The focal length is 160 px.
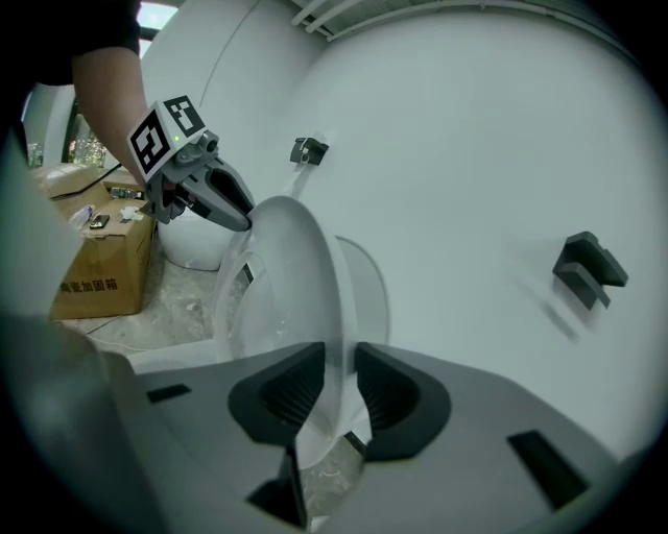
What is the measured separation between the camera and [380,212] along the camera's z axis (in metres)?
0.53

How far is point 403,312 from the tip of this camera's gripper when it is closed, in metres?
0.42

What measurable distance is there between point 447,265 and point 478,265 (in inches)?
3.31

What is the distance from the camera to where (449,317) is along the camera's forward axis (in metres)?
0.37

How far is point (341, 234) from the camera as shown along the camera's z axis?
0.64 meters

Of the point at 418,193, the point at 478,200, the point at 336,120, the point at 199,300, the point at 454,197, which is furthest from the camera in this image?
the point at 199,300

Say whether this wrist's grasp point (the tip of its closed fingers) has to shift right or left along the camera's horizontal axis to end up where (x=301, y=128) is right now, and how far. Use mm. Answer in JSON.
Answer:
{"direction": "left", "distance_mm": 255}

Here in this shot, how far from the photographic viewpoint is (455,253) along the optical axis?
36.9 centimetres

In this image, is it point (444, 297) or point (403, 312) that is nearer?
point (444, 297)

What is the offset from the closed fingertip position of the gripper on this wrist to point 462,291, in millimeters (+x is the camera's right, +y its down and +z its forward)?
(340, 17, 243)

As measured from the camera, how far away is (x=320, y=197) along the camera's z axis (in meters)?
0.73

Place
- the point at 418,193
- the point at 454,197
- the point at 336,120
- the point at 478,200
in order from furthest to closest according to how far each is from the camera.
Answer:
the point at 336,120
the point at 418,193
the point at 454,197
the point at 478,200

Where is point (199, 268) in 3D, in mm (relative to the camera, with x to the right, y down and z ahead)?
(-1151, 30, 1071)

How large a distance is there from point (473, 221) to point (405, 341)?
0.40 m

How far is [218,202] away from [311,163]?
76.1 centimetres

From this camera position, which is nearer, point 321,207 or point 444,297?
point 444,297

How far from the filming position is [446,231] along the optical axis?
0.39 meters

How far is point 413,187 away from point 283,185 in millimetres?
868

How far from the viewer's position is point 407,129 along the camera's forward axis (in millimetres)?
452

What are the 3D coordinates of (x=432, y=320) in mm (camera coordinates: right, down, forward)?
(271, 159, 395)

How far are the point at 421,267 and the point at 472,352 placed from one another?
280 millimetres

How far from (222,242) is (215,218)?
3.829 feet

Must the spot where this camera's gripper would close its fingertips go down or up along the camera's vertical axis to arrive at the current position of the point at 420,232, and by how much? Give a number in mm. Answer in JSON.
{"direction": "up", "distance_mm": 153}

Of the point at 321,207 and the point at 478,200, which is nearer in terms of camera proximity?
the point at 478,200

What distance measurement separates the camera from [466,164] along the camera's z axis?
34.0cm

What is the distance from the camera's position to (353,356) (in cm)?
10.2

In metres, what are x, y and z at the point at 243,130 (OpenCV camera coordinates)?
(-0.934, -1.341, 1.145)
